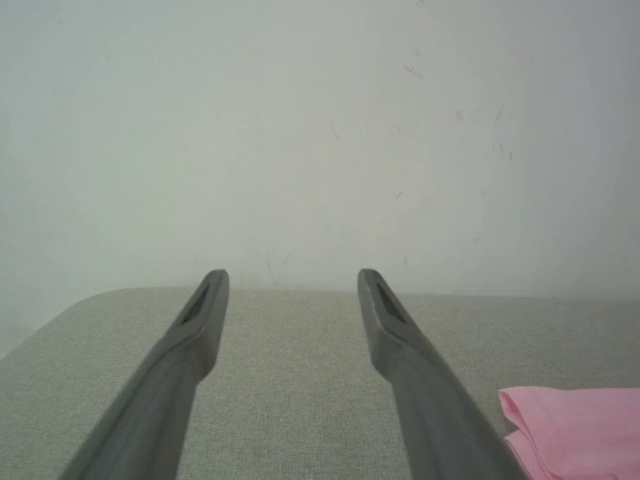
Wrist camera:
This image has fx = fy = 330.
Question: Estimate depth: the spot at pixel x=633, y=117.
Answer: 20.6 inches.

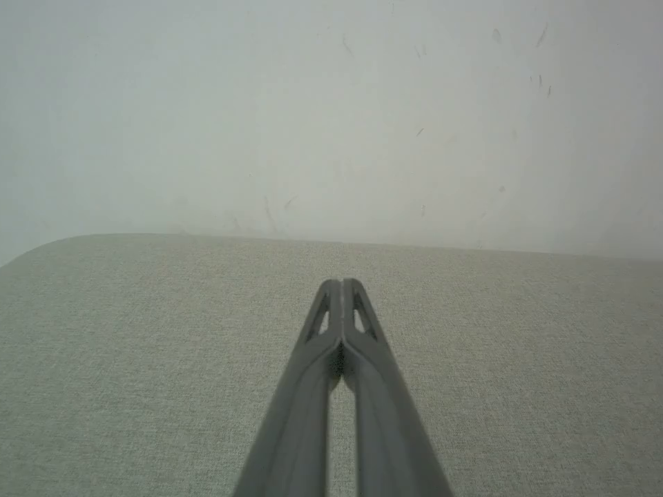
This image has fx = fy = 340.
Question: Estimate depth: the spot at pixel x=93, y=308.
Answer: 12.5 inches.

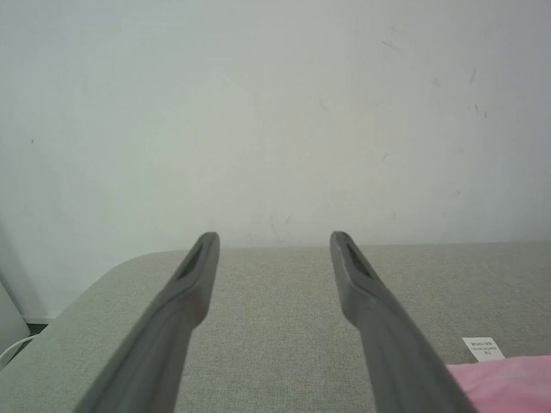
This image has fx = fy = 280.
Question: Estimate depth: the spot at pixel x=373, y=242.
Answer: 25.0 inches.

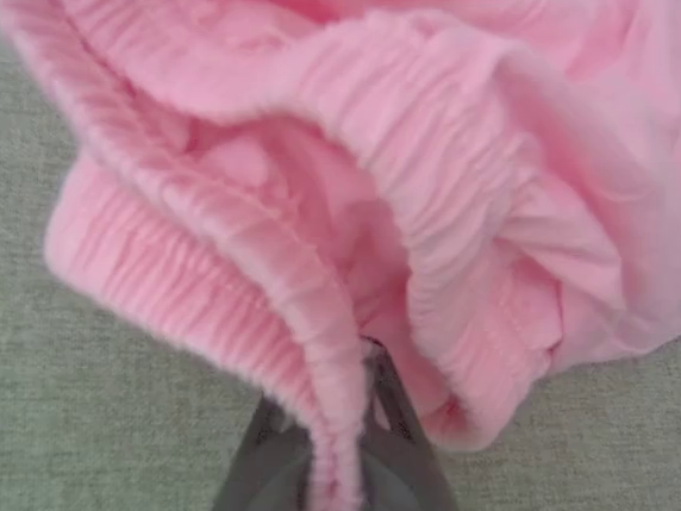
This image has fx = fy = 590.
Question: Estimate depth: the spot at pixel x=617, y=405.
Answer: 5.5 inches.

